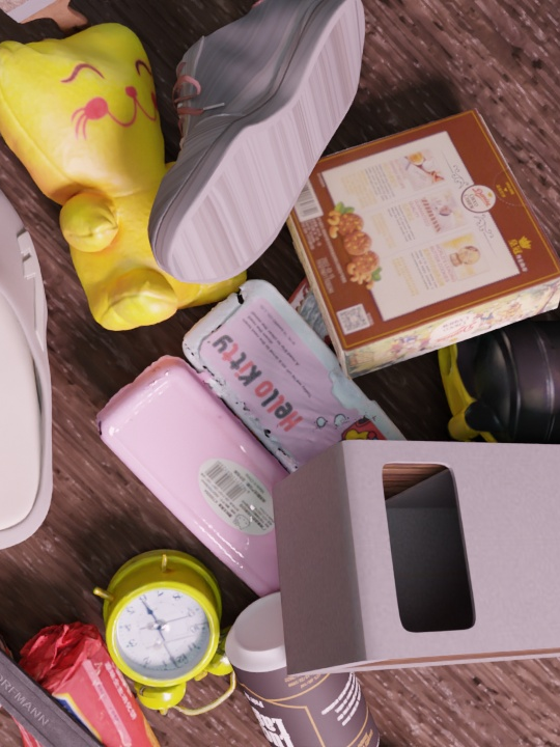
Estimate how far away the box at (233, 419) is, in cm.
63.7
